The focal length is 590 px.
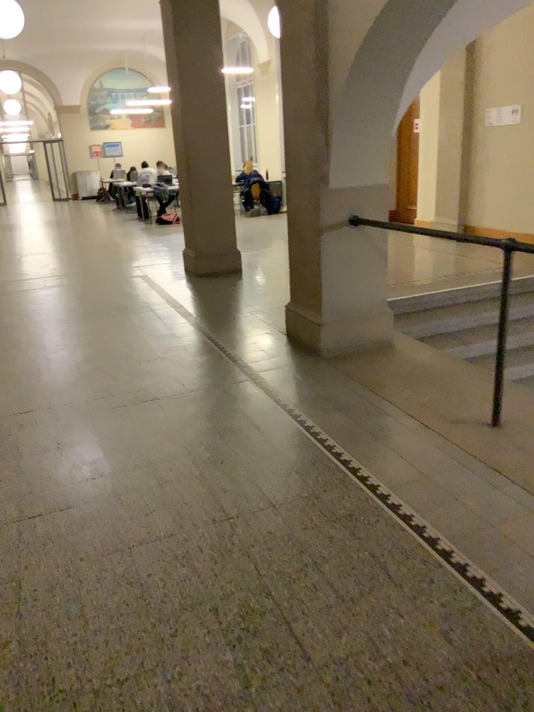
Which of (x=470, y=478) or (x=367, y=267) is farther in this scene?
(x=367, y=267)

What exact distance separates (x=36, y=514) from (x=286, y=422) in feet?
4.39

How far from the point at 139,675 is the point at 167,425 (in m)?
1.67

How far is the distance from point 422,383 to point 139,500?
6.17 ft

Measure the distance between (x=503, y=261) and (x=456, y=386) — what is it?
91cm

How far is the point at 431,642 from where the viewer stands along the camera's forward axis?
5.74ft

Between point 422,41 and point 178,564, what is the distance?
314cm

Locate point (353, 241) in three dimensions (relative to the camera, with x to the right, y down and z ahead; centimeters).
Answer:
(60, -73, 405)

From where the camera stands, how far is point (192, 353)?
4441 millimetres

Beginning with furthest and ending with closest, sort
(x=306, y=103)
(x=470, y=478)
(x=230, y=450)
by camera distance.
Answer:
1. (x=306, y=103)
2. (x=230, y=450)
3. (x=470, y=478)

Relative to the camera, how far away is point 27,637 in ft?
6.13

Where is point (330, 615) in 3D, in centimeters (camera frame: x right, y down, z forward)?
(21, 85, 188)

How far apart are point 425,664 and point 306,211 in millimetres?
2964

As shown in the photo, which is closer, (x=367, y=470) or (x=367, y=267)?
(x=367, y=470)

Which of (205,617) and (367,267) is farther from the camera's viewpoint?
(367,267)

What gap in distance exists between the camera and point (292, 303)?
4.41m

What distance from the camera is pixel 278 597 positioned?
1964 mm

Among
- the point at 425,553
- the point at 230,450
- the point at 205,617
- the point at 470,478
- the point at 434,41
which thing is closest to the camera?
the point at 205,617

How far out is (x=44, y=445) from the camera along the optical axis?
3.14 m

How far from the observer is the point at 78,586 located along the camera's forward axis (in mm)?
2084

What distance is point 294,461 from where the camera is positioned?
9.28 ft

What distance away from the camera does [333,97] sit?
3658 millimetres

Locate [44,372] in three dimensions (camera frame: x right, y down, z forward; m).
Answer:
(-1.58, 0.17, 4.20)
